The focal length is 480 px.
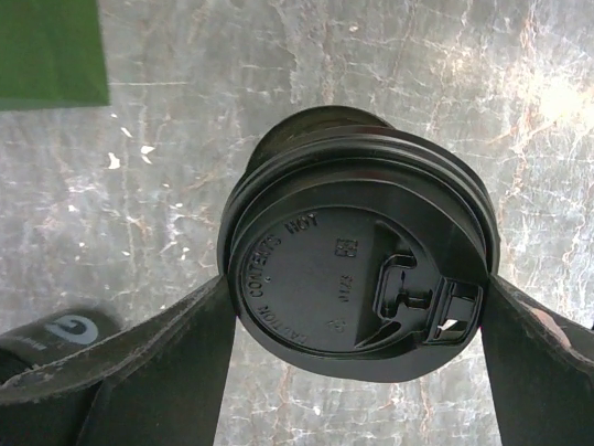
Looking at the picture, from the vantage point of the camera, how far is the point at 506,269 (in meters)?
0.309

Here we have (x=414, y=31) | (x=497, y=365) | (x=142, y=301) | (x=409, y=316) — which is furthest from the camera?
(x=142, y=301)

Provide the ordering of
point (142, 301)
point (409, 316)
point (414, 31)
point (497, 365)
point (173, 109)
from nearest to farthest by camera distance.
point (497, 365) < point (409, 316) < point (414, 31) < point (173, 109) < point (142, 301)

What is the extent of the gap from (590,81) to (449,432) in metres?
0.263

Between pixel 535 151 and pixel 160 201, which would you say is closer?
pixel 535 151

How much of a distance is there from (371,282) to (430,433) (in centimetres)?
25.8

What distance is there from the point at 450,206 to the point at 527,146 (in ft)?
0.669

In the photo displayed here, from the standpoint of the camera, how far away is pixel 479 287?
0.131m

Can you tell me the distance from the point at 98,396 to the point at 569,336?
0.271ft

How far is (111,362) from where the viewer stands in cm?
8.6

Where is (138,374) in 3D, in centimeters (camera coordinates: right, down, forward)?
(-2.6, 2.6, 8.4)

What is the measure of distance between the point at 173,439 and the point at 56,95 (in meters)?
0.239

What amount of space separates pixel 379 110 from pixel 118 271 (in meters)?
0.215

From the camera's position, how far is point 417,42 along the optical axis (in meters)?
0.292

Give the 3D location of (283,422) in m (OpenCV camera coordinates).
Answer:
(-0.009, 0.149, 0.360)

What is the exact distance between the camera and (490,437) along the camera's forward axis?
0.335 metres

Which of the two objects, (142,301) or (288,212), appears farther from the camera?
(142,301)

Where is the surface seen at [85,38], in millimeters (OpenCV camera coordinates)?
(-127, -112, 308)

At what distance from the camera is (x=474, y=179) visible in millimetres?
130

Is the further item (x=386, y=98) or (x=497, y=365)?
(x=386, y=98)

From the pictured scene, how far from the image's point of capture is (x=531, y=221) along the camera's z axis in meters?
0.300

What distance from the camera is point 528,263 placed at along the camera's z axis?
1.003ft

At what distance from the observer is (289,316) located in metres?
0.150
